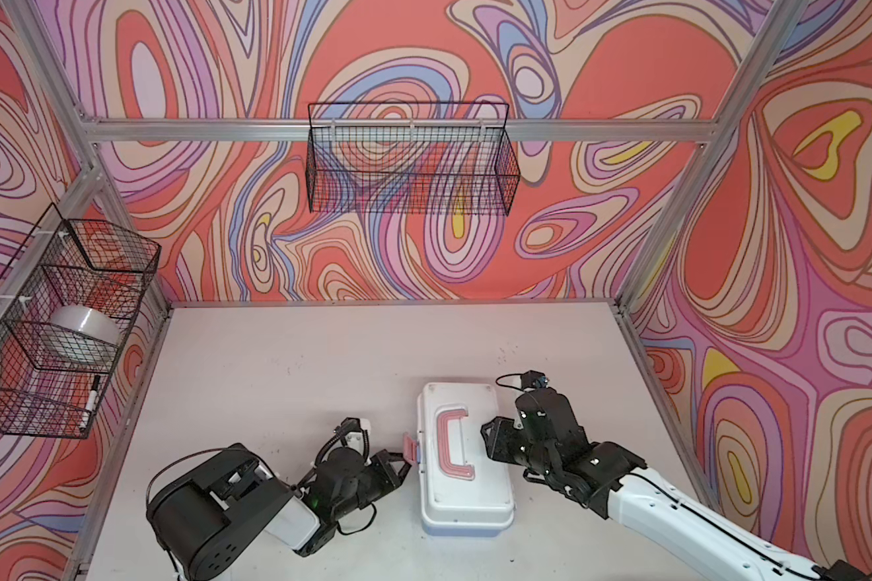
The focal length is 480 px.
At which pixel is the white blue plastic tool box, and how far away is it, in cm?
(465, 491), 79.0 cm
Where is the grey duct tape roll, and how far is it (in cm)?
(95, 323), 75.1 cm
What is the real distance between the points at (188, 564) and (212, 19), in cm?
83.6
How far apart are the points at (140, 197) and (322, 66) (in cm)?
48.1
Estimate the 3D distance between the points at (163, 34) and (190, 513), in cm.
79.3
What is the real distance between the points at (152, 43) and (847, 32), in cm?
106.8
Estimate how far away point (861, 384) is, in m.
0.660
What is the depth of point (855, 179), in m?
0.672
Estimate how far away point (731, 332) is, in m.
0.906
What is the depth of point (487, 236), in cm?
114.8
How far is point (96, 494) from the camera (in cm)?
95.9
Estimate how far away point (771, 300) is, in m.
0.815
